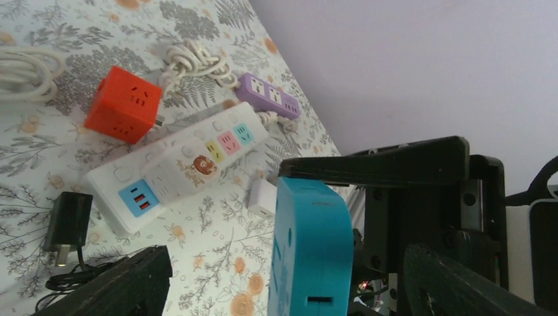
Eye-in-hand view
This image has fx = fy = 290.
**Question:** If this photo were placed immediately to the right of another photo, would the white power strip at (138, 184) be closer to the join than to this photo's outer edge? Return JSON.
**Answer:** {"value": "yes"}

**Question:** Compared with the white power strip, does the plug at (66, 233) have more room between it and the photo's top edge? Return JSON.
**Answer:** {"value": "yes"}

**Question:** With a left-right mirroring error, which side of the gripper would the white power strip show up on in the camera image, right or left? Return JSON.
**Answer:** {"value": "right"}

